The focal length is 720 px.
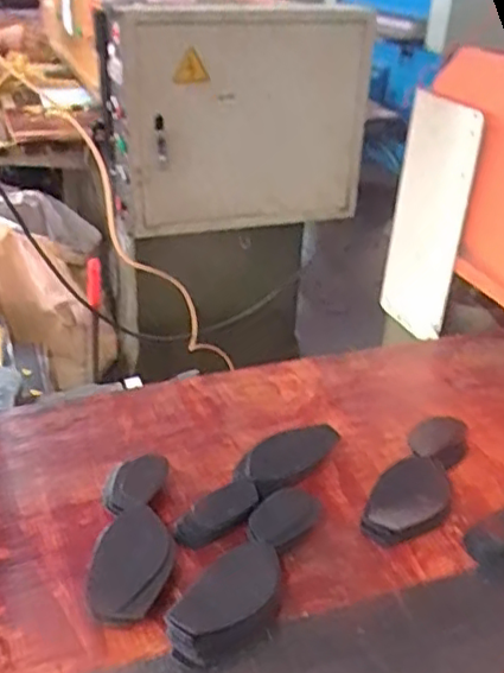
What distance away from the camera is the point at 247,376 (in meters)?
0.926

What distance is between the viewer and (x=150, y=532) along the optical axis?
25.06 inches

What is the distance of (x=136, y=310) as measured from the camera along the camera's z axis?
6.904ft

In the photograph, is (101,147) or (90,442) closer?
(90,442)

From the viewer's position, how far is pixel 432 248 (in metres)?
1.061

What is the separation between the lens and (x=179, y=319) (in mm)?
1892

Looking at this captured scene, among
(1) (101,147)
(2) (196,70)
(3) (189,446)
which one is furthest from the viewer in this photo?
(1) (101,147)

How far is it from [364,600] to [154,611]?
0.573 ft

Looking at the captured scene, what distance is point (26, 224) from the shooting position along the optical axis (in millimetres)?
2370

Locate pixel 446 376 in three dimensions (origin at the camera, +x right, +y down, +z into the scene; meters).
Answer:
(0.249, 0.052, 0.926)

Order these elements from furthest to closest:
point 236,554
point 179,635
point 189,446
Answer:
point 189,446
point 236,554
point 179,635

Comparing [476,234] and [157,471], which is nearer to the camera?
[157,471]

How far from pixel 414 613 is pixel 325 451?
200 millimetres

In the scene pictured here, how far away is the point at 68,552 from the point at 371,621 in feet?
0.915

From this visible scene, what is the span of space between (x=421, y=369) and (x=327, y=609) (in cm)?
42.4

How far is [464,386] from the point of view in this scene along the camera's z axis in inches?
35.86

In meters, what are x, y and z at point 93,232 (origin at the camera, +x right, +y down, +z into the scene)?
(-0.536, -0.350, 2.424)

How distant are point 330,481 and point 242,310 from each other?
1.291 meters

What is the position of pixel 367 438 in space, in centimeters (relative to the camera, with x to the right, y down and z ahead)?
(13.0, 11.5, 80.8)

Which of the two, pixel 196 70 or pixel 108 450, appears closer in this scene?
pixel 108 450

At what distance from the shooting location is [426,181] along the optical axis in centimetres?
105.1

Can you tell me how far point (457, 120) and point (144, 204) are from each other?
931 mm

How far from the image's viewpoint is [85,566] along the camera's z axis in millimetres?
627
